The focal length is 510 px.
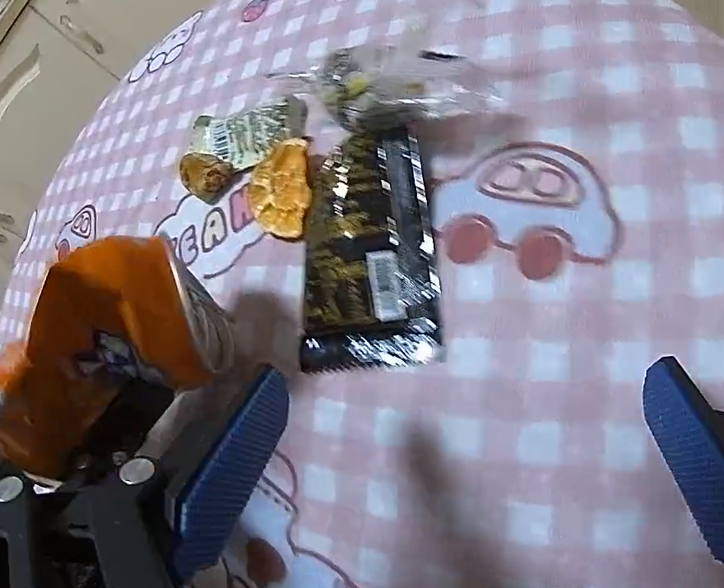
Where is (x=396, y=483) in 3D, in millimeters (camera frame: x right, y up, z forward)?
(9, -60, 153)

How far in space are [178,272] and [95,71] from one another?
3.568ft

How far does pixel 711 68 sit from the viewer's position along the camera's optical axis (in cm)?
13.0

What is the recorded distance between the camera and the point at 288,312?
0.193 m

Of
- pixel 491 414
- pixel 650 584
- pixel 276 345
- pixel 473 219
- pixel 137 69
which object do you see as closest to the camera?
pixel 650 584

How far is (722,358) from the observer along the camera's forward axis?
111 mm

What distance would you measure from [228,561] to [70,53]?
1112 millimetres

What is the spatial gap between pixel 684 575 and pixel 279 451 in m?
0.138

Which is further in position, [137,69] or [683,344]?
[137,69]

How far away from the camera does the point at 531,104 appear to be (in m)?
0.162

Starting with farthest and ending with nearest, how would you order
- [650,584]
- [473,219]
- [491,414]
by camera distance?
1. [473,219]
2. [491,414]
3. [650,584]

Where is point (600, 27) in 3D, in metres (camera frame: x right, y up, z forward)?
(0.086, 0.099, 0.155)

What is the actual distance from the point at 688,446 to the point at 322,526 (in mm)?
122

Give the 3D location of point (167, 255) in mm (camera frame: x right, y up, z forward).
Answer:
(-60, 10, 148)

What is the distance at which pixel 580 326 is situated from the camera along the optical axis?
13.5 cm

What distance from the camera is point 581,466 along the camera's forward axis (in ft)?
0.410

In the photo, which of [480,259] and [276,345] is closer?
[480,259]

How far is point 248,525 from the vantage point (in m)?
0.177

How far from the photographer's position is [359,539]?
154mm

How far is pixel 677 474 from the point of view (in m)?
0.086

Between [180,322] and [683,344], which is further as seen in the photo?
[180,322]

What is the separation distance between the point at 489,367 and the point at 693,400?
2.71 inches

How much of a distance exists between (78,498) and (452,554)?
105mm
